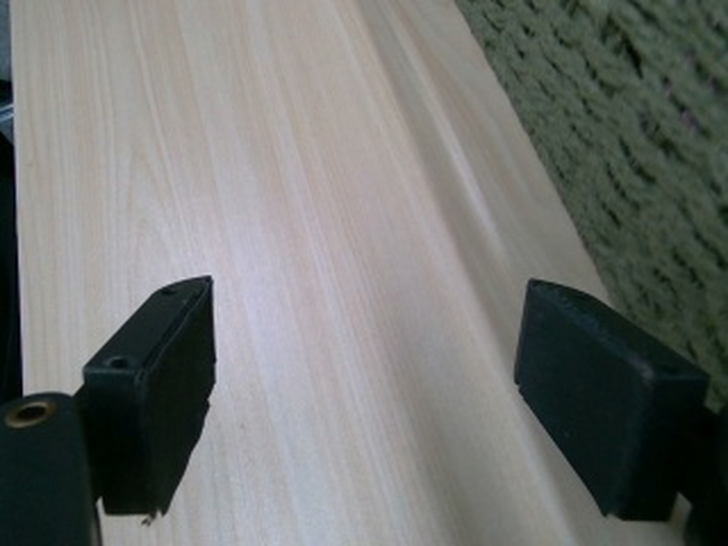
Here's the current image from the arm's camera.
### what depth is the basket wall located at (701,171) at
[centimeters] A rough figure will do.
About 12 centimeters

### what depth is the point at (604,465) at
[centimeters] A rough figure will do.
About 8 centimeters

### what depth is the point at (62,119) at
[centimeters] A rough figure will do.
About 25 centimeters

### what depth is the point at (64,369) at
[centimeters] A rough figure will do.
About 20 centimeters

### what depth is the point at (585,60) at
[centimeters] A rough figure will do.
About 15 centimeters

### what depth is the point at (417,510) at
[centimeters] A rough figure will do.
About 17 centimeters

